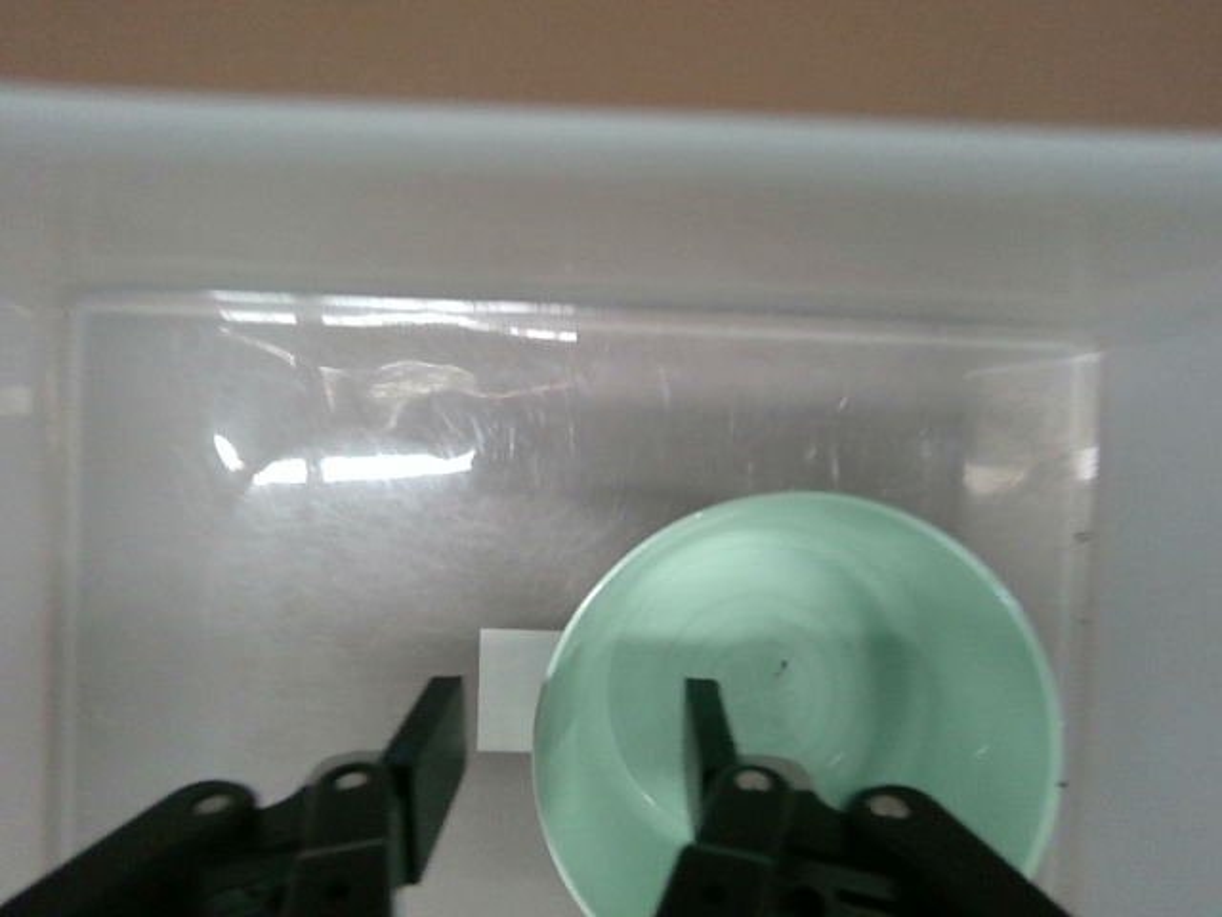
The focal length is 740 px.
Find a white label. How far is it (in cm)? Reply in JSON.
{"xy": [501, 673], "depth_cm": 21.0}
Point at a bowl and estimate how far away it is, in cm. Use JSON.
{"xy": [841, 688], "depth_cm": 21.1}
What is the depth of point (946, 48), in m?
0.21
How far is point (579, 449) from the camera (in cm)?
21.0
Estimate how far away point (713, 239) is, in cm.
15.5
